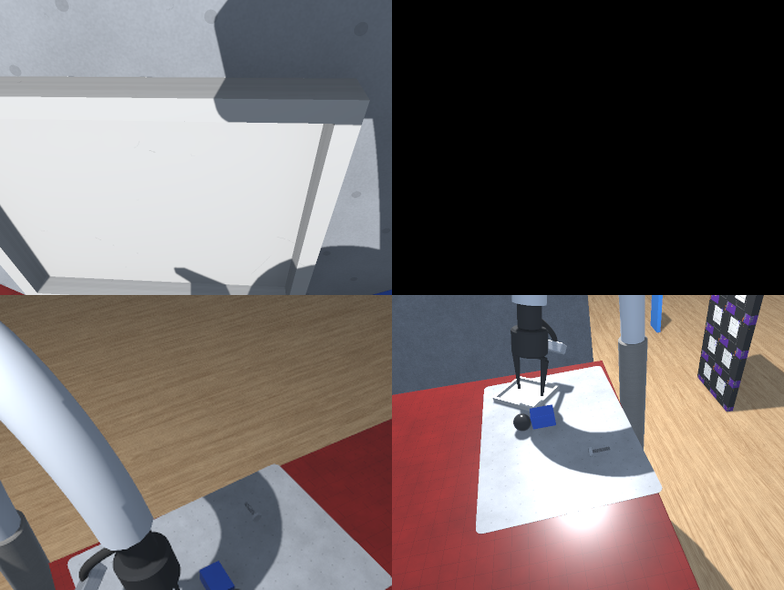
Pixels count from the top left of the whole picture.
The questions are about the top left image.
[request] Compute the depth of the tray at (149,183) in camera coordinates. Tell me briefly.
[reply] It's 4.3in away.
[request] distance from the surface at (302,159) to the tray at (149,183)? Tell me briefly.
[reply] Close to 2.1in.
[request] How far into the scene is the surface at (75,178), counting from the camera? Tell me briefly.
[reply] Somewhere near 4.4in.
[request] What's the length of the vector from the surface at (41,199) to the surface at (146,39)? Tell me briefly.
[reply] They're about 3.0in apart.
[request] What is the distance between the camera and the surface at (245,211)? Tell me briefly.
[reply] 4.5in, roughly.
